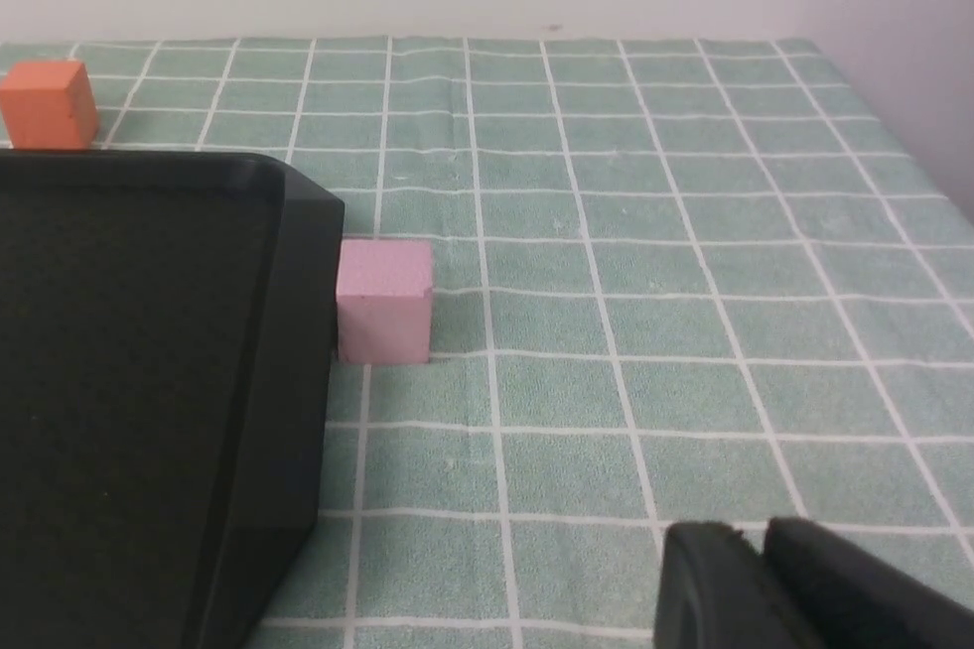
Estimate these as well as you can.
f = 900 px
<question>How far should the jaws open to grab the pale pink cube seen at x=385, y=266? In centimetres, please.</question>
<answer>~3.3 centimetres</answer>
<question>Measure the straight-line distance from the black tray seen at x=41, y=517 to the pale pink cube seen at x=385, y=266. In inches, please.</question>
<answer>~5.6 inches</answer>
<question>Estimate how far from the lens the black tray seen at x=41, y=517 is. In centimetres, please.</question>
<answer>~27.7 centimetres</answer>
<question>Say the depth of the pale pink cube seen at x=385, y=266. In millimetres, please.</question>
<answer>~320 millimetres</answer>
